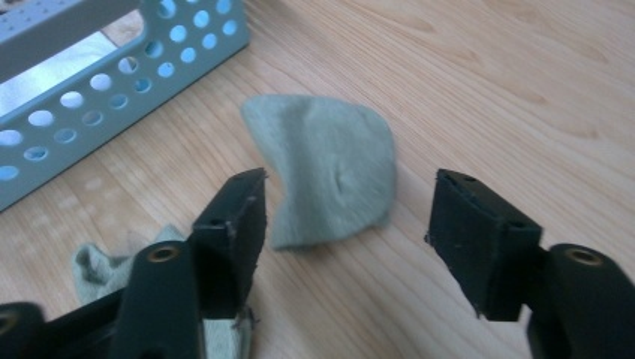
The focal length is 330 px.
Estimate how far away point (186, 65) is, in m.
0.185
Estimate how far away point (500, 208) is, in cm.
7.7
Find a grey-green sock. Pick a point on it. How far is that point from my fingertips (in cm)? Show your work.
Where the fingertips would meet: at (342, 204), depth ≈ 11.2 cm
Grey-green sock: at (322, 138), depth ≈ 16.6 cm
Forward = object depth − fingertip depth = 16.6 − 11.2 = 5.4 cm
Right of the fingertips ≈ -0.6 cm
Down from the fingertips ≈ -3.0 cm
Straight-line distance = √(forward² + right² + down²) = √(5.4² + (-0.6)² + (-3.0)²) = 6.2 cm
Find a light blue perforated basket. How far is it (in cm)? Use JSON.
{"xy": [59, 127], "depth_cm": 15.5}
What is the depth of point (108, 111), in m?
0.169
